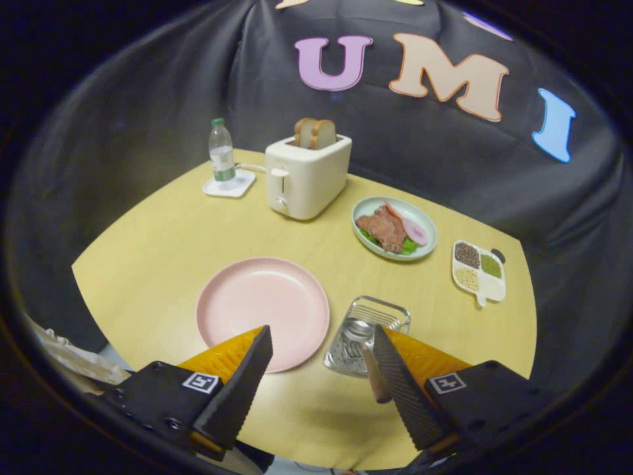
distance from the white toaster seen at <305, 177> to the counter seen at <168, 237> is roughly 357 mm
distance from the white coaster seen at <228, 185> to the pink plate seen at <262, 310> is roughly 412 mm
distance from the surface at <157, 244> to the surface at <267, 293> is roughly 316 mm
